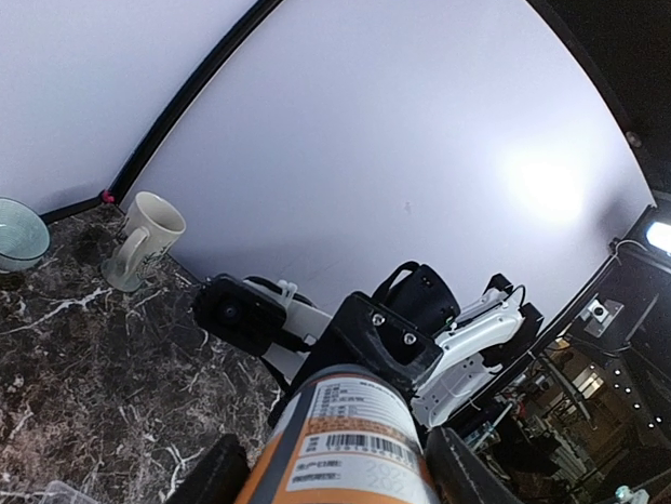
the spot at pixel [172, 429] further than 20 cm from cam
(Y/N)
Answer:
Y
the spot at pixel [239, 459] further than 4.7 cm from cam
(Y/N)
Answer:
Y
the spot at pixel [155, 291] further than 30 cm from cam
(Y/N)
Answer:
Y
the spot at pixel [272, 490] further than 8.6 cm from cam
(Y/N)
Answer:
N
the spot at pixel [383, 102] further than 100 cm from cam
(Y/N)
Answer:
N
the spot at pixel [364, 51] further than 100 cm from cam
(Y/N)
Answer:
N
